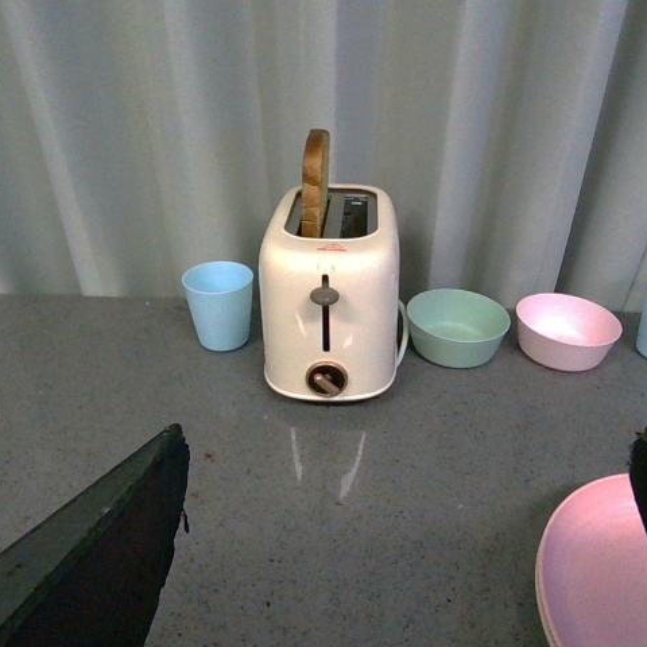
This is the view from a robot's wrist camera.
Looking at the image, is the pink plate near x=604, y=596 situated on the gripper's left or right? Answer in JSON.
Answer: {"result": "right"}
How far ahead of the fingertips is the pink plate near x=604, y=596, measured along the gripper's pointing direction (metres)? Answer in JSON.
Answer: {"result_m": 0.149}
